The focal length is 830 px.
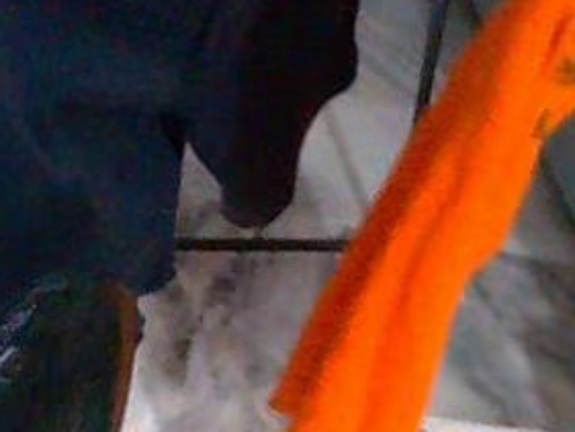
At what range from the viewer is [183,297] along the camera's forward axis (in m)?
1.022

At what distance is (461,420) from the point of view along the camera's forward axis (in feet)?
3.239

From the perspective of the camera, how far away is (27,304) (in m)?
0.085

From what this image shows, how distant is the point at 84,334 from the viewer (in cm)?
8.5

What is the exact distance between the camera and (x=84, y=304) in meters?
0.087

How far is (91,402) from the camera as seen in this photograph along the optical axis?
87mm

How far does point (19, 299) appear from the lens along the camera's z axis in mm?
86

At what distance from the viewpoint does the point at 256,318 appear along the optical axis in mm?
1022

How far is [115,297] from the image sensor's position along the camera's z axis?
9.7 centimetres
